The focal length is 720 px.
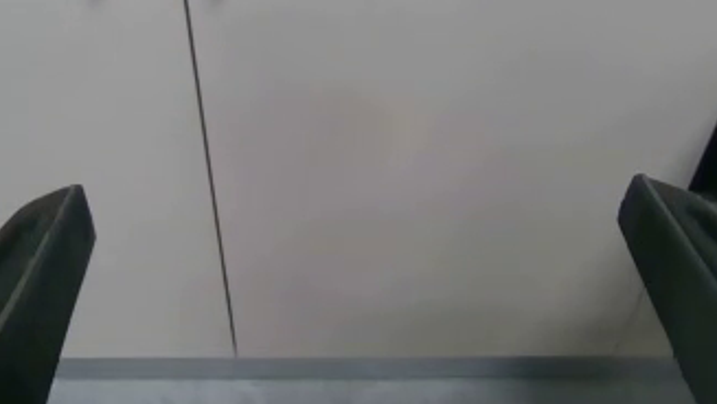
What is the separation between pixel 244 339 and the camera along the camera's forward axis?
0.706m

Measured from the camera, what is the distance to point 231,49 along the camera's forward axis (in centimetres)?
50.1

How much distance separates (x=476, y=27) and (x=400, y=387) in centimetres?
46.1

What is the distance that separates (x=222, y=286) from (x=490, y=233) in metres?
0.247

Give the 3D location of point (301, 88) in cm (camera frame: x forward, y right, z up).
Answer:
(52.6, -4.3, 8.2)

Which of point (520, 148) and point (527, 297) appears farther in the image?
point (527, 297)

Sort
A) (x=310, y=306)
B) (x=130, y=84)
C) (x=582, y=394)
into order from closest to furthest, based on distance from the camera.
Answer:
(x=130, y=84), (x=310, y=306), (x=582, y=394)

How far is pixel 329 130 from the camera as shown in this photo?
552 mm

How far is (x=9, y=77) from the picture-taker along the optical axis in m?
0.500

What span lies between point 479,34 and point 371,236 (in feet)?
0.659

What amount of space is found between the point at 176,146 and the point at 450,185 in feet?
0.732

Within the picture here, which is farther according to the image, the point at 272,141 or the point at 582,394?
the point at 582,394

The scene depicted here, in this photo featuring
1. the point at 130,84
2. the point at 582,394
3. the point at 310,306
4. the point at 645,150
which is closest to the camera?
the point at 130,84

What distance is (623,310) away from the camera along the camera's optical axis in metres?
0.718

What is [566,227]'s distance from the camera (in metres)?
0.638

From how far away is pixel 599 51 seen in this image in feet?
1.733

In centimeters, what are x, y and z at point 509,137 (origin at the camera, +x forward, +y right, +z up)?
(57.1, 11.6, 5.0)

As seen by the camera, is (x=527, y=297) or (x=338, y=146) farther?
(x=527, y=297)

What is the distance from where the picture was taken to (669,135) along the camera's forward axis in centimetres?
58.2

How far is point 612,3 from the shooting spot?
0.504 metres

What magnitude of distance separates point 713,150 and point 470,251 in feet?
0.712

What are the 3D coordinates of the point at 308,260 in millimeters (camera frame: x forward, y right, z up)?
(641, -47, -52)

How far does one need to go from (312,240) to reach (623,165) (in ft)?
0.866
